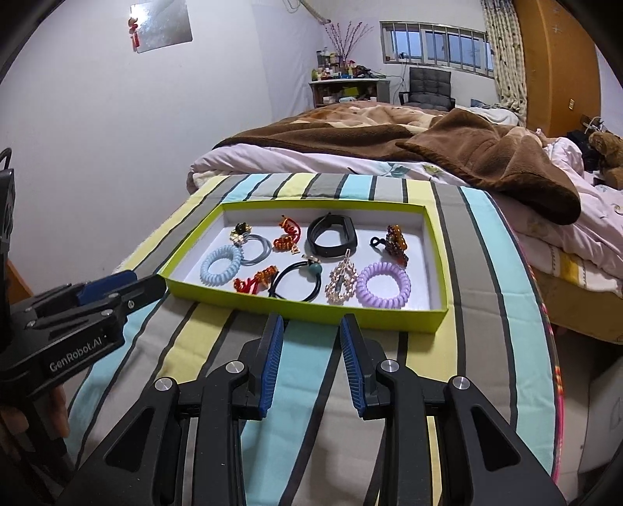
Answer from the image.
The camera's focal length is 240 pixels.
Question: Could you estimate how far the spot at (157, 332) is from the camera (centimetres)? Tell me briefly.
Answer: The camera is separated from the spot at (157, 332) by 20.8 cm.

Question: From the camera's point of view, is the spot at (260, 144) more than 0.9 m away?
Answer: No

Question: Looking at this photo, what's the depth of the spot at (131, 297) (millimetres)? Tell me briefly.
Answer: From where the picture was taken, the spot at (131, 297) is about 118 mm away.

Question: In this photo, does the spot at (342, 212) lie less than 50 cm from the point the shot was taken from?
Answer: Yes

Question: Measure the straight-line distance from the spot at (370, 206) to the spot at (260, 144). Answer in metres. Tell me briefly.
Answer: The 3D distance between the spot at (370, 206) and the spot at (260, 144) comes to 0.562 m.

